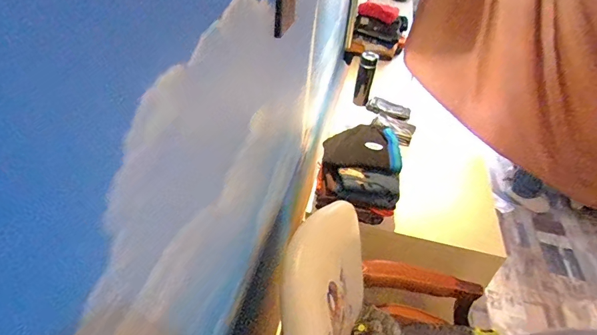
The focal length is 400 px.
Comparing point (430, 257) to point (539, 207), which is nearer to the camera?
point (430, 257)

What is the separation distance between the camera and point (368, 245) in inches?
48.04

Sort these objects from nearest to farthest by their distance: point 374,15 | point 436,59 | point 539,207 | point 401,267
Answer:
1. point 401,267
2. point 436,59
3. point 374,15
4. point 539,207

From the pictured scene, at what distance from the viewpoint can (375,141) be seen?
47.30 inches

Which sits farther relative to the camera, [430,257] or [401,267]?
[430,257]

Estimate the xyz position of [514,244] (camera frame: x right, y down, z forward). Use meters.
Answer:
(1.216, 0.434, 2.248)

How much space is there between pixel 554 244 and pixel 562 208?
0.893 feet

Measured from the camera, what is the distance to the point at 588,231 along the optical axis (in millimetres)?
2354

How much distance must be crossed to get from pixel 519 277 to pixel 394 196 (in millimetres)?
1299

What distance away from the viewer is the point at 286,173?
44.19 inches

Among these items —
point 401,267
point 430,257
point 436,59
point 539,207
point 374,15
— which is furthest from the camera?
point 539,207

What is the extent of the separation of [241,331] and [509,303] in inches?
63.46

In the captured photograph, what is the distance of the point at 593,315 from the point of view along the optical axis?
1.896 meters

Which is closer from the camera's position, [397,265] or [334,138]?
[397,265]

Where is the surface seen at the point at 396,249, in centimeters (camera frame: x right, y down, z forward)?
(30.0, 25.0, 121.8)

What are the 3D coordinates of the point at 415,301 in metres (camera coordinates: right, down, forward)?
(0.354, 0.404, 1.206)

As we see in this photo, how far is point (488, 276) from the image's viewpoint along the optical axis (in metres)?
1.181

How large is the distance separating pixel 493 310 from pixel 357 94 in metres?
1.200

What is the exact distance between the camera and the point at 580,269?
2155 millimetres

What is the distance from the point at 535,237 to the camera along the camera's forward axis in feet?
7.750

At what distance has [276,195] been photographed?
107.5 cm

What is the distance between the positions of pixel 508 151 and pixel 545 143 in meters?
0.157

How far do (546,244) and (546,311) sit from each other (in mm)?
557
